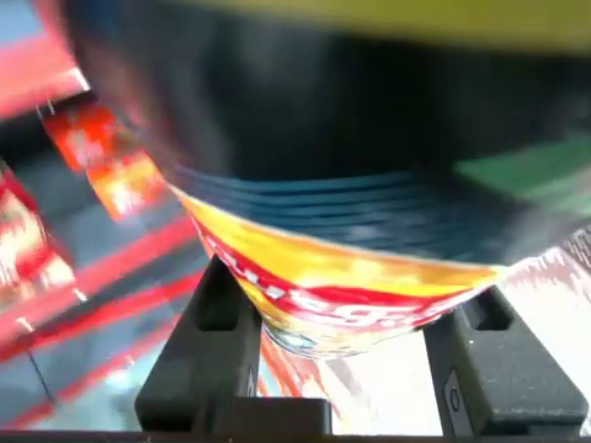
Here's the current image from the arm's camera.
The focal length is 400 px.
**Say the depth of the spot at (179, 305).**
100.0cm

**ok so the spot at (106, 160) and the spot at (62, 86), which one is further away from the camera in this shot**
the spot at (106, 160)

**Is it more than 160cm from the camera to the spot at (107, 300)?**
no

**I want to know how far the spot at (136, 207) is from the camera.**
74.7cm

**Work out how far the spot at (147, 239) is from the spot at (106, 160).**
15.5cm

